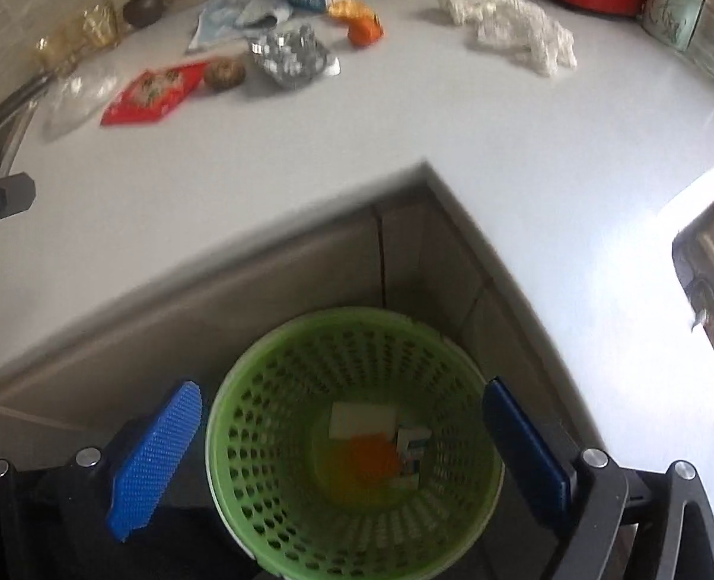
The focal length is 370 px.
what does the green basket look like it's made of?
It looks like it's made of plastic.
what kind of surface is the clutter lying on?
It's lying on a smooth white countertop.
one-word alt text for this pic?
Kitchen
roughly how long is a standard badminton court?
A standard badminton court is about 13.4 metres long.
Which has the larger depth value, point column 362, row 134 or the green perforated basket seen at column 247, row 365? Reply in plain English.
The green perforated basket seen at column 247, row 365, by depth.
